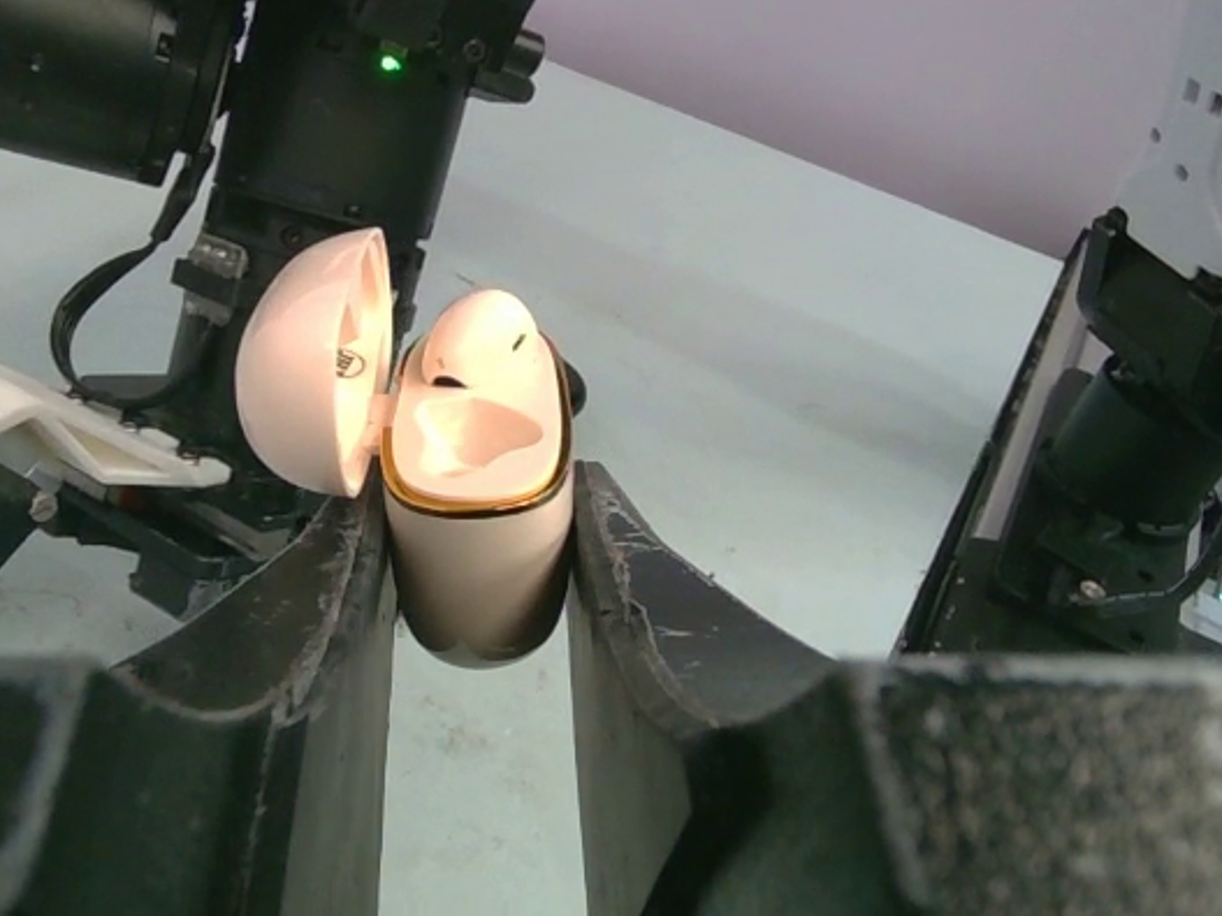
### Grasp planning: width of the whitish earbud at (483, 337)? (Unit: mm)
approx. 14 millimeters

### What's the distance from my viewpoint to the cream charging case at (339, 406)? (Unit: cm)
approx. 10.9 centimeters

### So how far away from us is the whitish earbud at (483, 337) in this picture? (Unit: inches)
approx. 4.8 inches

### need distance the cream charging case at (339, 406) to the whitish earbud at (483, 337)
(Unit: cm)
approx. 2.2 centimeters

